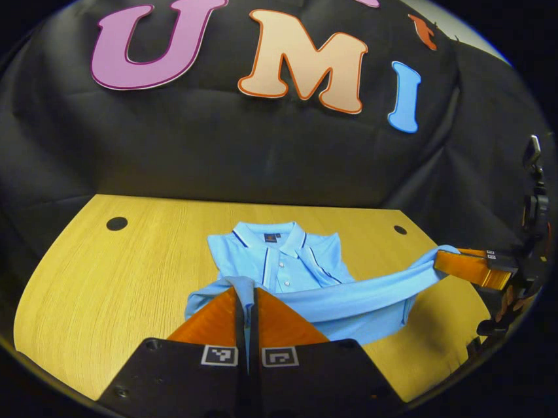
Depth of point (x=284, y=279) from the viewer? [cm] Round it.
Around 36 cm.
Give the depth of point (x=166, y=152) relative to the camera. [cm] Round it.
Around 41 cm.
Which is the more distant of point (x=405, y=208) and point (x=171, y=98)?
Point (x=405, y=208).
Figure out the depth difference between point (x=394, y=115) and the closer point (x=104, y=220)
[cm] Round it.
Around 13 cm.
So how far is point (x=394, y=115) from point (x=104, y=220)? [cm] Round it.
Around 84 cm.
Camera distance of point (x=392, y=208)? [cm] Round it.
Around 76 cm.
